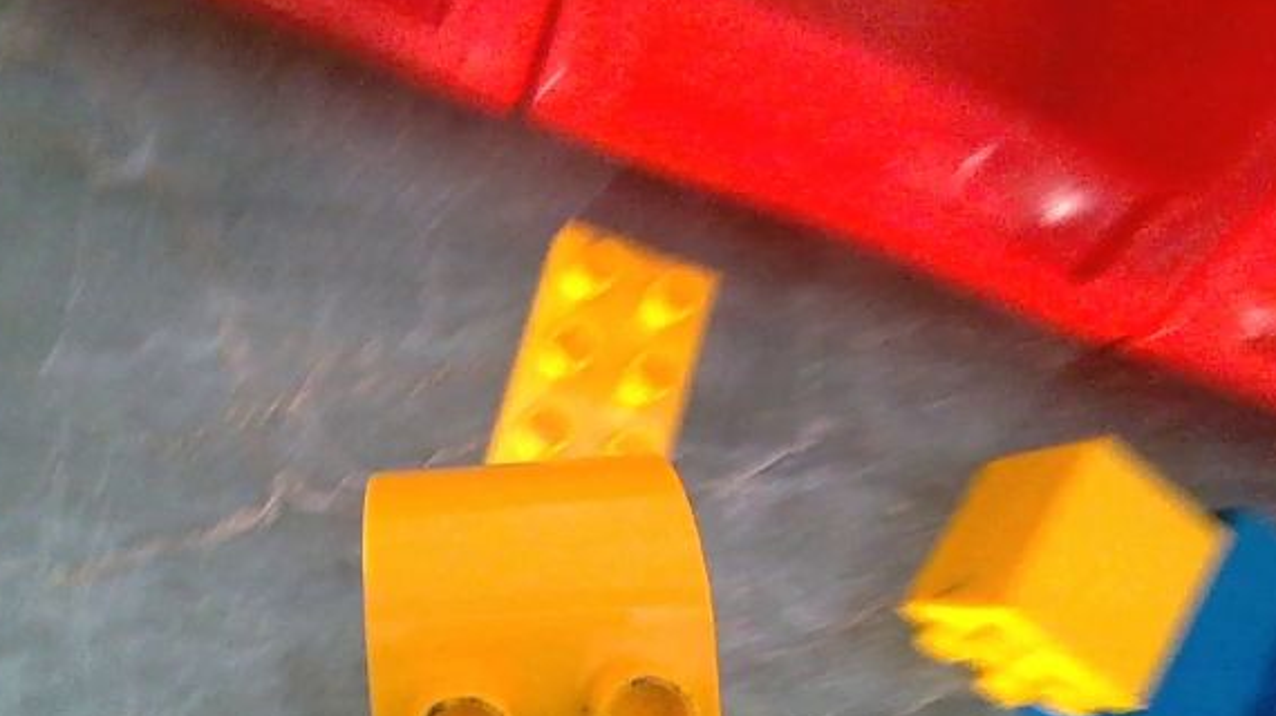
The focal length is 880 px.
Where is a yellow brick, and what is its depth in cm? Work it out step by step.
Position in the image: (598, 388)
Opposite edges: (524, 340), (686, 390)
Apparent size = √((686 − 524)² + (390 − 340)²) = 170 px
True size ≈ 3.2 cm
Depth = focal length × true size ÷ apparent size = 880 × 3.2 ÷ 170 = 16.6 cm
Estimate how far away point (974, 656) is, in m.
0.169
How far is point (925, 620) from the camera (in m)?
0.177
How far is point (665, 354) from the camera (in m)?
0.167
